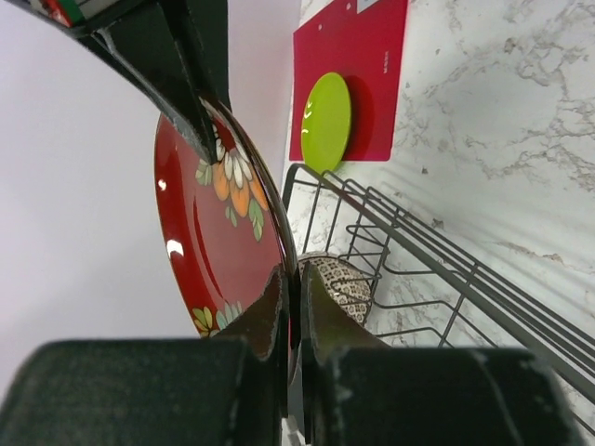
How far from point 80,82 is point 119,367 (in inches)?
26.43

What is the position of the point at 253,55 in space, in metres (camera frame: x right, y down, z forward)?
(-0.091, -0.311, 0.666)

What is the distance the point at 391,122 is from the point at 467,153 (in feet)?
0.397

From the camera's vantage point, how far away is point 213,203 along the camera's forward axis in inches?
7.92

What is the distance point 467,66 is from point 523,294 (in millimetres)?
204

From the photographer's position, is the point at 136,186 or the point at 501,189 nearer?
the point at 501,189

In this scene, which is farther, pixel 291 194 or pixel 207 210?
pixel 291 194

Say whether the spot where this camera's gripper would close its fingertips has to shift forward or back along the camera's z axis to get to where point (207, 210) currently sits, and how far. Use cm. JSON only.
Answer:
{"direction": "forward", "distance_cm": 6.0}

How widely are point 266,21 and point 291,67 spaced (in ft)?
0.295

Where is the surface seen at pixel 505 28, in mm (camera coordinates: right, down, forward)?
(165, -160, 293)

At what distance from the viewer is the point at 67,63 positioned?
21.81 inches

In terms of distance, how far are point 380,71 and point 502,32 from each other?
0.165 metres

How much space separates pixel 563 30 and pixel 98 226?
66.3cm

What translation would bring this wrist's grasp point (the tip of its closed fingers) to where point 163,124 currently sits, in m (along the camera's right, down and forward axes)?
(-0.079, -0.077, 0.060)

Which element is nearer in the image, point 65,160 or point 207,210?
point 207,210

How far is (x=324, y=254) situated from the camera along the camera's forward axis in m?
0.418

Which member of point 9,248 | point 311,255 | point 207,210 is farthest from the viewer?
point 9,248

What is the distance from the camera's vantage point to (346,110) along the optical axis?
1.626 ft

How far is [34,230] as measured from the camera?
1.912 feet

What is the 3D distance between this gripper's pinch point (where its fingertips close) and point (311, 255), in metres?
0.265

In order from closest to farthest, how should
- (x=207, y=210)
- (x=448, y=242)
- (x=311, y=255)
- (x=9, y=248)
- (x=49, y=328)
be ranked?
(x=207, y=210) → (x=448, y=242) → (x=311, y=255) → (x=9, y=248) → (x=49, y=328)

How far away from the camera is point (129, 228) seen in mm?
643

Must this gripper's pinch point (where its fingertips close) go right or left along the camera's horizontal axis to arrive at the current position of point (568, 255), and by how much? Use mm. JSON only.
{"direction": "right", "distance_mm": 183}

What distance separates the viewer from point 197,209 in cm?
22.1

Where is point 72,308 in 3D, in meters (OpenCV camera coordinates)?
(-0.403, 0.147, 0.631)

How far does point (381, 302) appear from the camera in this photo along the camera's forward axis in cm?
43.0

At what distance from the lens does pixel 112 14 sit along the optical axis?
0.112m
